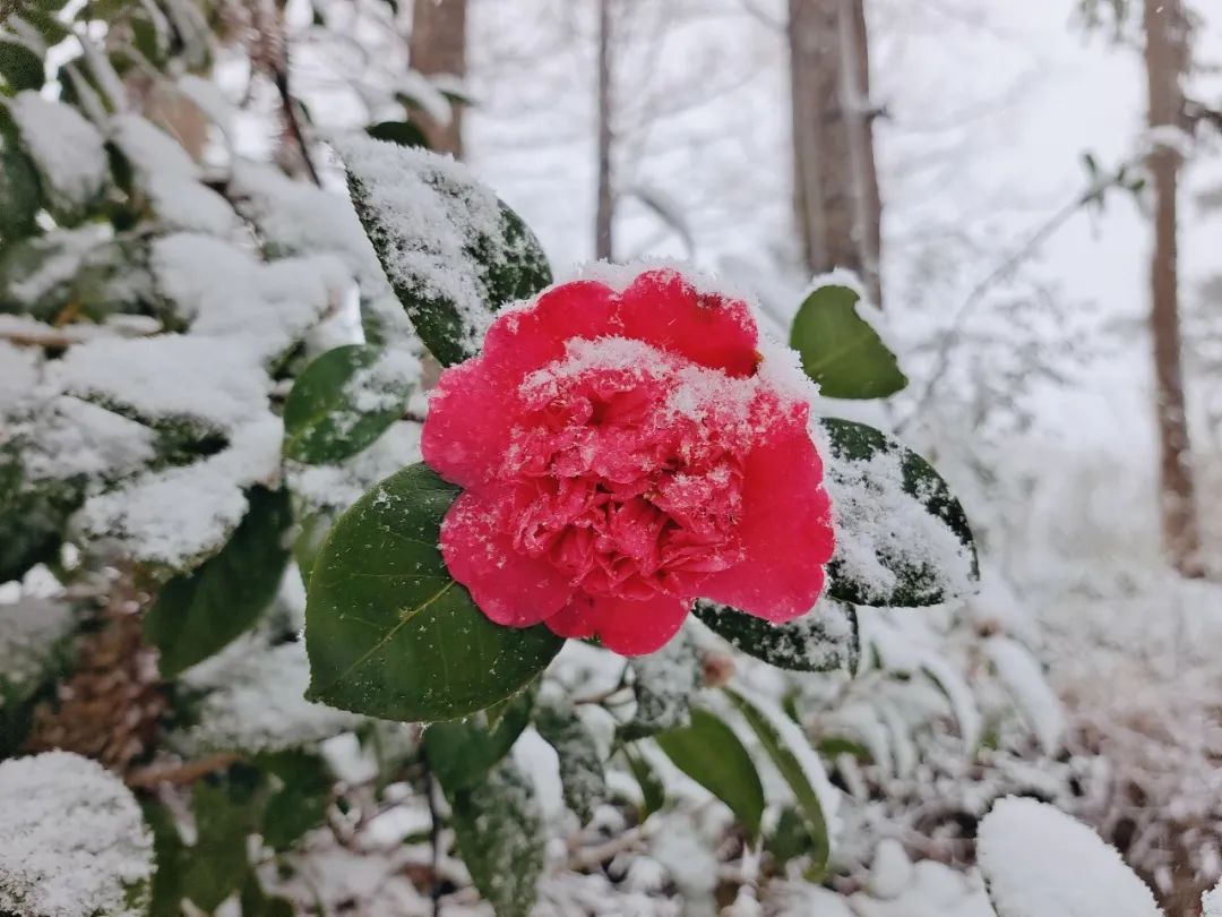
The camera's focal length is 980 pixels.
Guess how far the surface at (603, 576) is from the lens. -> 0.197 m
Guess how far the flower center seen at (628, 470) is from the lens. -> 0.190 m
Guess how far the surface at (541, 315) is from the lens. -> 0.201 m
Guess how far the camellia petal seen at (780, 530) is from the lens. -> 0.201 m
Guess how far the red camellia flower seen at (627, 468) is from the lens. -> 0.190 m
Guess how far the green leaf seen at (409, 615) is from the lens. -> 0.203 m
